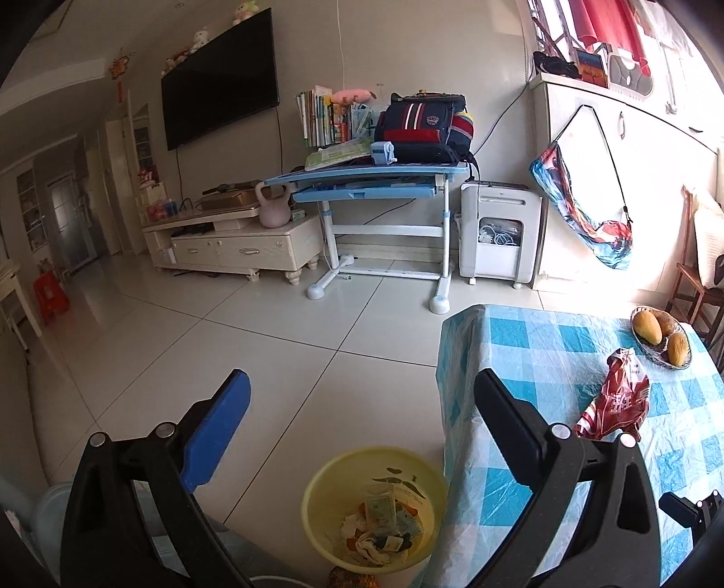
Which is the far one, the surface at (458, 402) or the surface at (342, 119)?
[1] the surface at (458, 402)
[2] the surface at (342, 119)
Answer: [2]
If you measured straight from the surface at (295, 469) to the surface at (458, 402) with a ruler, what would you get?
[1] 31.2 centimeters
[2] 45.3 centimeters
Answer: [2]
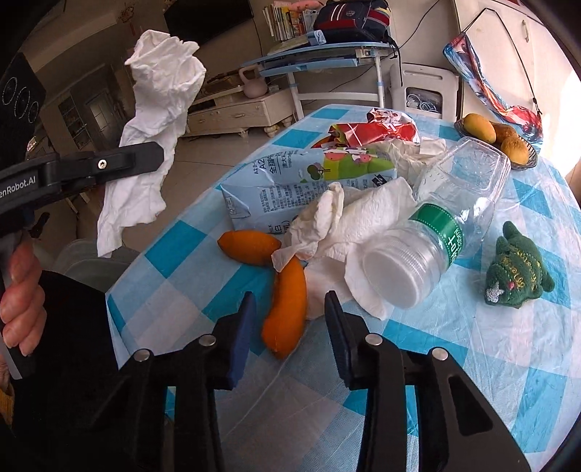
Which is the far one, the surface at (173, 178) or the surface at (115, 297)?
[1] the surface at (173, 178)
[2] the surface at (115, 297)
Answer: [1]
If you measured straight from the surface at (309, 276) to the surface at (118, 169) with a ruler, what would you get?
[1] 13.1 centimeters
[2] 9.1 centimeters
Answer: [1]
